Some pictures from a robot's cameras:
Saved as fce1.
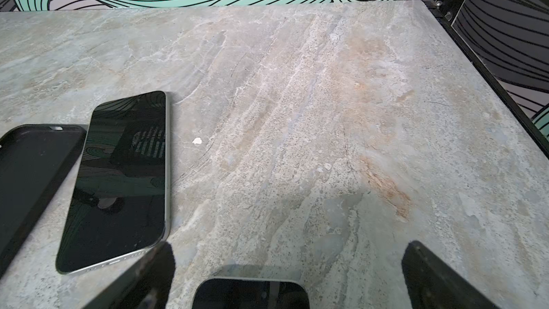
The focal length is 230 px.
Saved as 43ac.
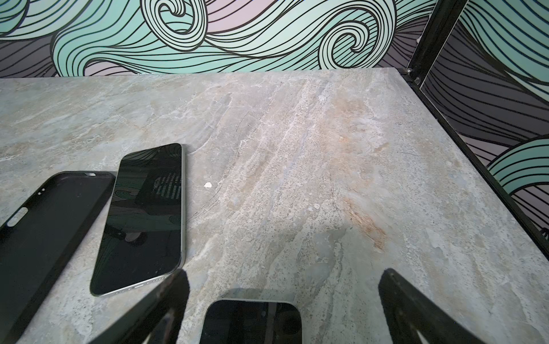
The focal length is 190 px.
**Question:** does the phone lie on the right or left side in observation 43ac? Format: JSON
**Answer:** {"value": "left"}

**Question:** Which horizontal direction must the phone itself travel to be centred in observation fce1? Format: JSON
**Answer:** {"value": "right"}

